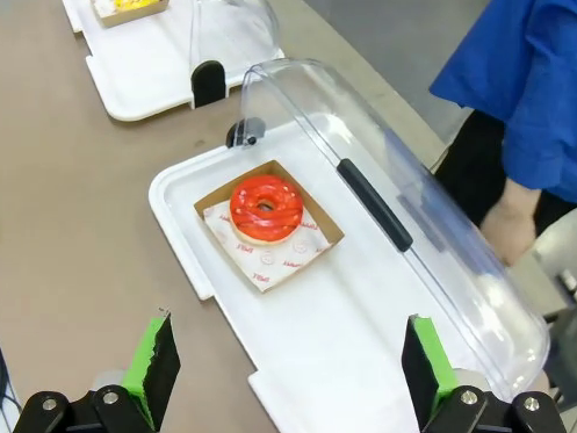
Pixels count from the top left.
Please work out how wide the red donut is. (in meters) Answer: 0.088 meters
